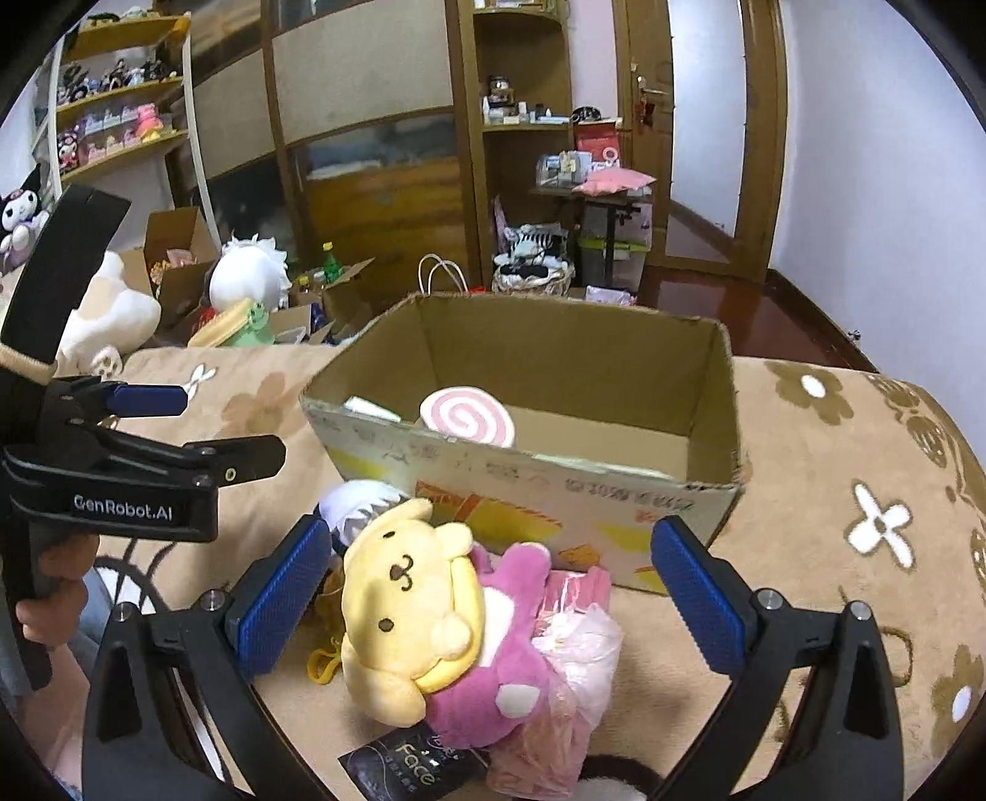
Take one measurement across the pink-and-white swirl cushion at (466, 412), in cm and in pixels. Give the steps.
Actual span ≈ 6.9 cm
Edges: (422, 401), (514, 424)
Apparent span = √((514 − 422)² + (424 − 401)²) = 95 px
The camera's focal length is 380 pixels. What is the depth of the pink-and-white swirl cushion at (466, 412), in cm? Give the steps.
Distance from the camera = focal length × actual span / apparent span = 380 × 6.9 / 95 = 27.6 cm
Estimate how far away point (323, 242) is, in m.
1.317
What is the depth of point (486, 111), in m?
0.929
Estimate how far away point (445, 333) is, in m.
0.317
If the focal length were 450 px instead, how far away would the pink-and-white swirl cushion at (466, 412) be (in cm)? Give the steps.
Distance from the camera = focal length × actual span / apparent span = 450 × 6.9 / 95 = 32.7 cm
